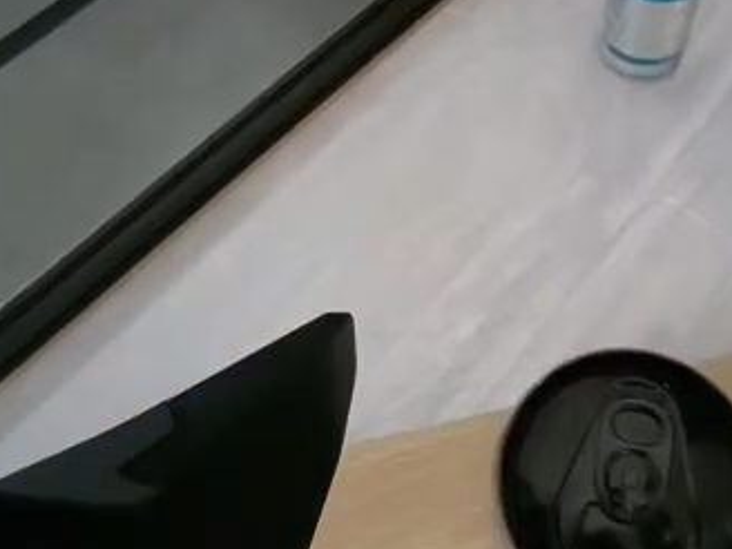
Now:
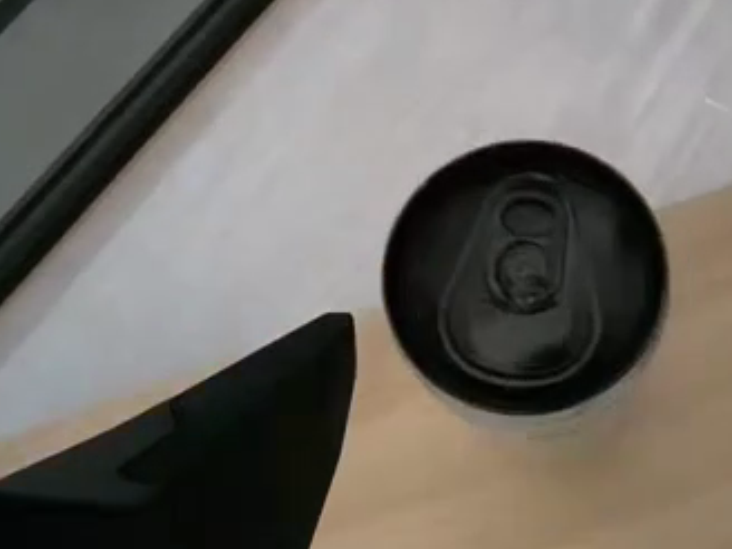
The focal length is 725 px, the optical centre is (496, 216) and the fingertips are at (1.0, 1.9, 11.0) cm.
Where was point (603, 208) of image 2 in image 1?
[717, 435]
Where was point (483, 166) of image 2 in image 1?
[592, 364]
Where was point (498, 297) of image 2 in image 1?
[605, 503]
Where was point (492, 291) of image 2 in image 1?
[600, 496]
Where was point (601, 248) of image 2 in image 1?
[704, 466]
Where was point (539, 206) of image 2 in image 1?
[647, 415]
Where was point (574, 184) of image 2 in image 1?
[680, 396]
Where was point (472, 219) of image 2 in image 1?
[584, 422]
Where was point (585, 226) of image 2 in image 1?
[689, 441]
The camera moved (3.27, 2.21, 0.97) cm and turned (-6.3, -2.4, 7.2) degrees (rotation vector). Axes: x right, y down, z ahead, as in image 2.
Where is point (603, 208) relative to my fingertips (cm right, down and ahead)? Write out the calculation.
In image 1: (717, 435)
Lens distortion: small
With the camera's turn undone = (717, 435) rotated by (6.3, 2.4, -7.2) degrees = (765, 322)
Parallax in x = 765 - 603 = 162 px
Pixels from centre = 765 - 496 = 269 px
Depth = (focal length · move right - pixels from centre · move ahead) / parallax = (725 · 3.27 - 269 · 0.97) / 162 = (2370.75 - 260.93) / 162 = 2109.82 / 162 = 13.0 cm
Right of the camera = (x - centre x) · depth / focal length = (603 - 496) · 13.0 / 725 = 1.9 cm
Down from the camera = (y - centre y) · depth / focal length = (208 - 216) · 13.0 / 725 = -0.1 cm
From the fingertips = (right, down, depth) - fingertips = (1.9, -0.1, 13.0) - (1.0, 1.9, 11.0) = (0.9, -2.0, 2.0) cm
Between the fingers? no
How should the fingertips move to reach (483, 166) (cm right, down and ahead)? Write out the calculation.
In image 1: (592, 364)
Lens distortion: small
With the camera's turn undone = (592, 364) rotated by (6.3, 2.4, -7.2) degrees = (634, 268)
Parallax in x = 634 - 483 = 151 px
Pixels from centre = 634 - 496 = 138 px
Depth = (focal length · move right - pixels from centre · move ahead) / parallax = (725 · 3.27 - 138 · 0.97) / 151 = (2370.75 - 133.86) / 151 = 2236.89 / 151 = 14.8 cm
Right of the camera = (x - centre x) · depth / focal length = (483 - 496) · 14.8 / 725 = -0.3 cm
Down from the camera = (y - centre y) · depth / focal length = (166 - 216) · 14.8 / 725 = -1.0 cm
From the fingertips = (right, down, depth) - fingertips = (-0.3, -1.0, 14.8) - (1.0, 1.9, 11.0) = (-1.3, -2.9, 3.8) cm
Between the fingers? no
